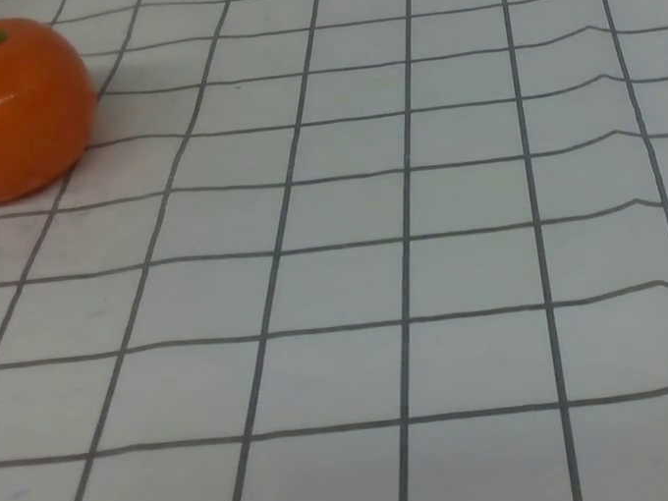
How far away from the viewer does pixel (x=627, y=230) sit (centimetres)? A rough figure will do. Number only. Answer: 30
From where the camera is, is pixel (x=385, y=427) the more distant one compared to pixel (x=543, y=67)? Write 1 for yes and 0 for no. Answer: 0
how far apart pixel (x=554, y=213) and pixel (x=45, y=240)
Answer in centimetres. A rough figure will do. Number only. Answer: 20
